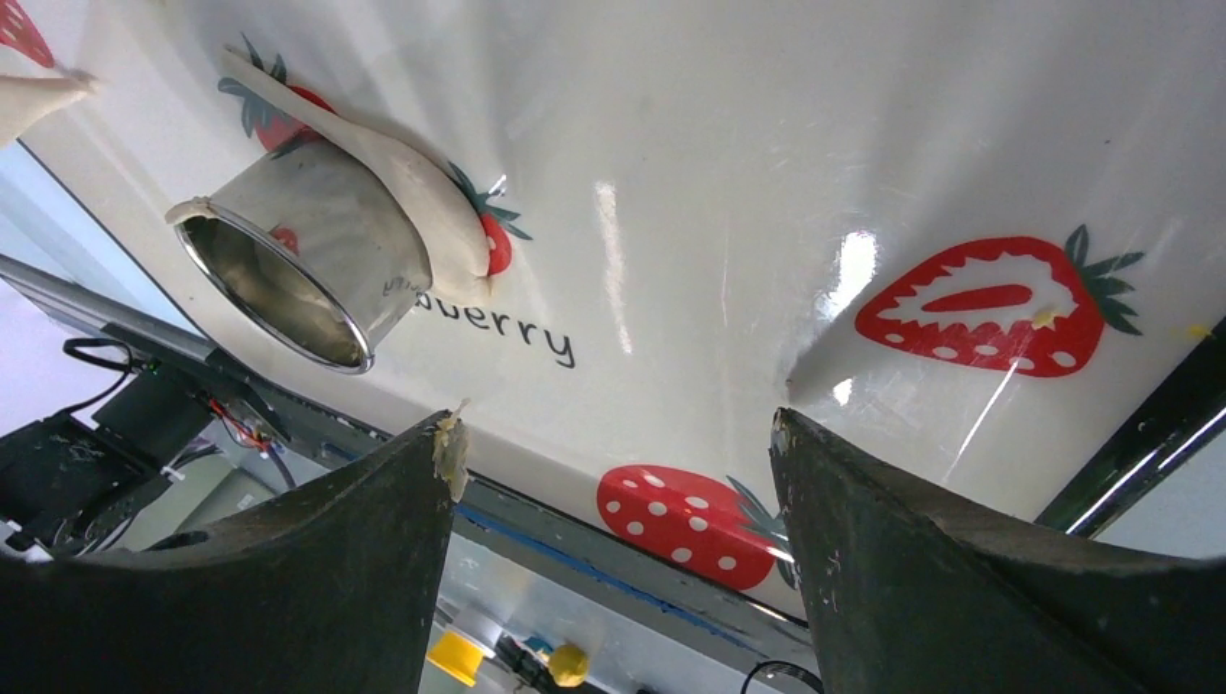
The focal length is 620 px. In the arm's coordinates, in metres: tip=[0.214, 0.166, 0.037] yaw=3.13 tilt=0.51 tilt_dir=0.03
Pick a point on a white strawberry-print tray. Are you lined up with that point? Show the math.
White strawberry-print tray: pixel (849, 210)
Going straight down, the gripper lands at: (660, 354)
Error right in the picture ≈ 0.032 m
Error up in the picture ≈ 0.061 m
Picture right, in the arm's axes = (cos(yaw), sin(yaw)) = (cos(3.13), sin(3.13)) = (-1.000, 0.012)
Picture up, in the arm's axes = (-sin(yaw), cos(yaw)) = (-0.012, -1.000)
Move = error right × picture right + error up × picture up = 0.032 × (-1.000, 0.012) + 0.061 × (-0.012, -1.000) = (-0.033, -0.061) m
Target = tip + move = (0.214, 0.166) + (-0.033, -0.061) = (0.181, 0.105) m
Length of the move = √((-0.033)² + (-0.061)²) = 0.069 m
Lined up (within 0.02 m)? 0.069 ≥ 0.02, so no
